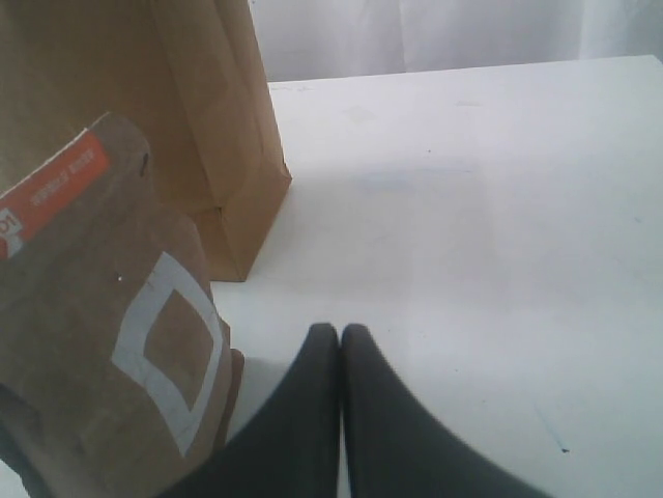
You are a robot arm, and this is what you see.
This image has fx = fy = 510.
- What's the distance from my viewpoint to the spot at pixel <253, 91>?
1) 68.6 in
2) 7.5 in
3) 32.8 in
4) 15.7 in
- 4
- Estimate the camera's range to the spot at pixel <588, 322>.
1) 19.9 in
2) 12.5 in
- 2
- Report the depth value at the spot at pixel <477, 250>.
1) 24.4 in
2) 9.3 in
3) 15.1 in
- 3
